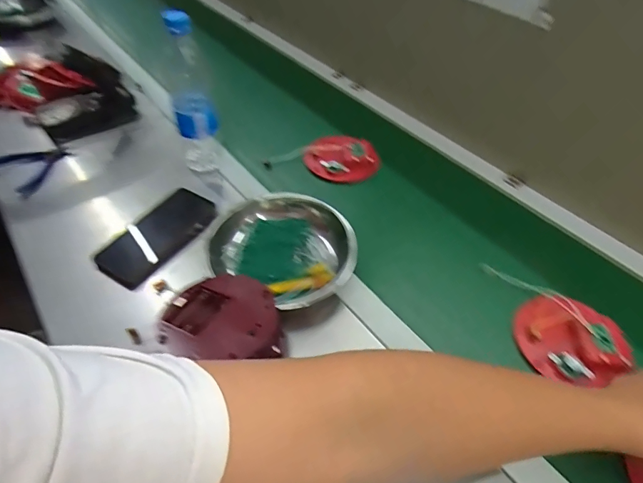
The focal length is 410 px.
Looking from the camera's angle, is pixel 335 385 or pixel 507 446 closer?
pixel 335 385

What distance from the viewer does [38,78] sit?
2.550ft

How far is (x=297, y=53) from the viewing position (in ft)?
3.264

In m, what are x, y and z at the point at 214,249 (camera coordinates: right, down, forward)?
(-0.142, 0.011, 0.543)

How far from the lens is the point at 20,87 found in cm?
78.6

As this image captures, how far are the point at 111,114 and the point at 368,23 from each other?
0.791m

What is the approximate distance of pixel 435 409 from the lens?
261 millimetres

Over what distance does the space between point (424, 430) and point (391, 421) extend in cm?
2.6

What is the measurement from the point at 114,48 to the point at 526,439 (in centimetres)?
140.0

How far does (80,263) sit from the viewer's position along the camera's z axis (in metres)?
1.614

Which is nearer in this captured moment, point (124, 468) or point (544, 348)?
point (124, 468)

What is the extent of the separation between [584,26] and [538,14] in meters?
0.061

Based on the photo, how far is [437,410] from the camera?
26.2cm

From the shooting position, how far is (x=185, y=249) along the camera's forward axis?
546mm

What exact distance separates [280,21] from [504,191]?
2.420ft

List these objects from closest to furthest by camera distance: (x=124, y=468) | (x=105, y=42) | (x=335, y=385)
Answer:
(x=124, y=468), (x=335, y=385), (x=105, y=42)

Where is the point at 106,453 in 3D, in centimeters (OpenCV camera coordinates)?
(-8.1, 8.0, 15.5)

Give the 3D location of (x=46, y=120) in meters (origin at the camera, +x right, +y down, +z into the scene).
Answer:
(-0.523, -0.230, 0.776)

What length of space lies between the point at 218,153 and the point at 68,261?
1231 millimetres

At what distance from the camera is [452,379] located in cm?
27.0

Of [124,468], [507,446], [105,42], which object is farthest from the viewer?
[105,42]

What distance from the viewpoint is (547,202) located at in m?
0.635

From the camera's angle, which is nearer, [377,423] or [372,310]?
[377,423]
